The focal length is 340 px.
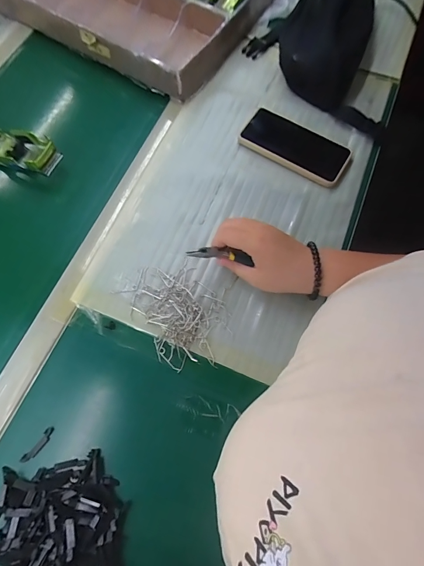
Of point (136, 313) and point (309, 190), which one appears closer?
point (136, 313)

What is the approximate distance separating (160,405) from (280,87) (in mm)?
519

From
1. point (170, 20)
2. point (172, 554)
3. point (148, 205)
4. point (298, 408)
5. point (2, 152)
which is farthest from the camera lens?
point (170, 20)

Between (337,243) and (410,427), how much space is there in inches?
12.76

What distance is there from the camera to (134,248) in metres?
0.463

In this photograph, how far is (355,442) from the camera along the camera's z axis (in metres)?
0.211

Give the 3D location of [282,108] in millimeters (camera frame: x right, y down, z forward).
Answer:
(113, -279, 542)

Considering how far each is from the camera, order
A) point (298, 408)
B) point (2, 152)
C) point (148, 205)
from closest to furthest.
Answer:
1. point (298, 408)
2. point (148, 205)
3. point (2, 152)

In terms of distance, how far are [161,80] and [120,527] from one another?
1.987 feet

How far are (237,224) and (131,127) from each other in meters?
0.302

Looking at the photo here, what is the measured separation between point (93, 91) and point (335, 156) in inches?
15.71

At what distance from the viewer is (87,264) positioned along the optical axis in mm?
456

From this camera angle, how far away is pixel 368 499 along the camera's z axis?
0.612 feet

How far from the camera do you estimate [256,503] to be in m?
0.236

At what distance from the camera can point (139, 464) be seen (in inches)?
14.93

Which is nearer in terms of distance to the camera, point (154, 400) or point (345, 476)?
point (345, 476)

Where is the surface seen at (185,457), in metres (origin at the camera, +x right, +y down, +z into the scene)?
(-0.030, 0.195, 0.380)

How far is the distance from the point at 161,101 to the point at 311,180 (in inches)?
11.30

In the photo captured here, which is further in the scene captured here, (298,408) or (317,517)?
(298,408)

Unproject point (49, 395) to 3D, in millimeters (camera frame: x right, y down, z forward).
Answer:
(-192, 133, 403)

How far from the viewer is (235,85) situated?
0.560 metres

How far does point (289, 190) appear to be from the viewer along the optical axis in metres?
0.492

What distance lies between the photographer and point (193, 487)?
37.3 cm
